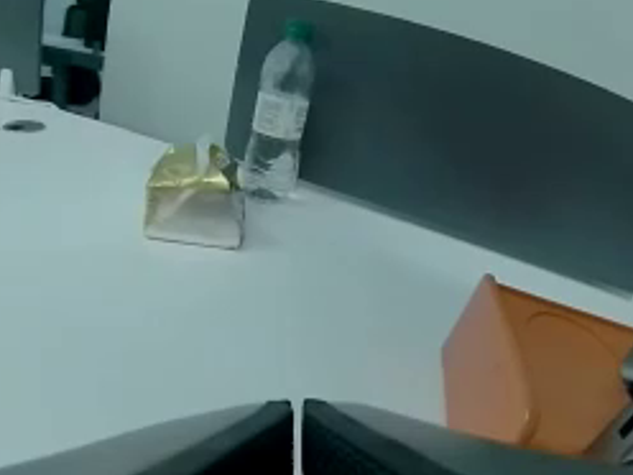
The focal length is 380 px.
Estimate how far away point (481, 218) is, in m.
0.486
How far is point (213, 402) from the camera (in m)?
0.216
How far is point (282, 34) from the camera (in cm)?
46.6
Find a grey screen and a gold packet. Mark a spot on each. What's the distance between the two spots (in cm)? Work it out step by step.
Grey screen: at (542, 151), depth ~ 42.9 cm
Gold packet: at (197, 197), depth ~ 34.4 cm
Gap in the image plane ~ 39.9 cm
Depth gap = 42.9 - 34.4 = 8.5 cm
Total distance = sqrt(gap in the image plane**2 + depth gap**2) = sqrt(39.9**2 + 8.5**2) = 40.8 cm
